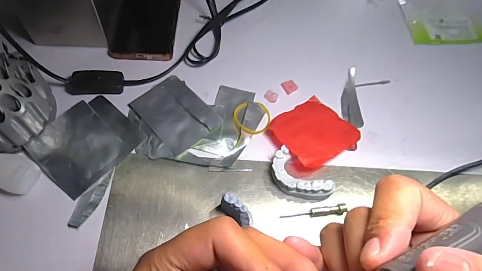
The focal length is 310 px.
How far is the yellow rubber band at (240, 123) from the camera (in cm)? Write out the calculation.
Opposite edges: (232, 118), (271, 118)
Actual size ≈ 4.2 cm
Size in pixels = 271 − 232 = 39 px
Depth = focal length × actual size ÷ size in pixels = 310 × 4.2 ÷ 39 = 33.4 cm
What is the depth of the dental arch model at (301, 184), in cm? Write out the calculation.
Opposite edges: (272, 158), (327, 198)
Actual size ≈ 6.6 cm
Size in pixels = √((327 − 272)² + (198 − 158)²) = 68 px
Depth = focal length × actual size ÷ size in pixels = 310 × 6.6 ÷ 68 = 30.1 cm
